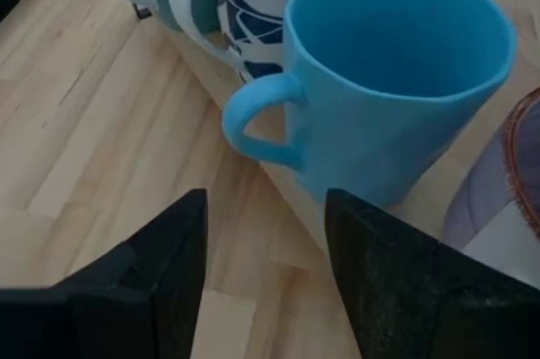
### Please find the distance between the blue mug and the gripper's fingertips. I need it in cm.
13.9 cm

